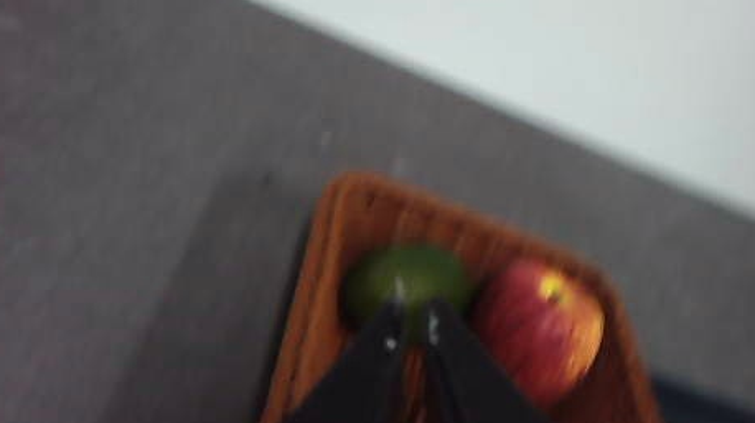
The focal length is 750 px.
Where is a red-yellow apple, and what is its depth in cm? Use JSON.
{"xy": [541, 326], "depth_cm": 39.0}
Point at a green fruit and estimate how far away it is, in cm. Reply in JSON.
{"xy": [406, 275], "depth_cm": 39.5}
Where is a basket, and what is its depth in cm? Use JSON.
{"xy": [599, 409], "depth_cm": 40.7}
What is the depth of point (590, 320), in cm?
40.5
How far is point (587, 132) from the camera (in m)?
0.816
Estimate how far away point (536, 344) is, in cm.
38.9
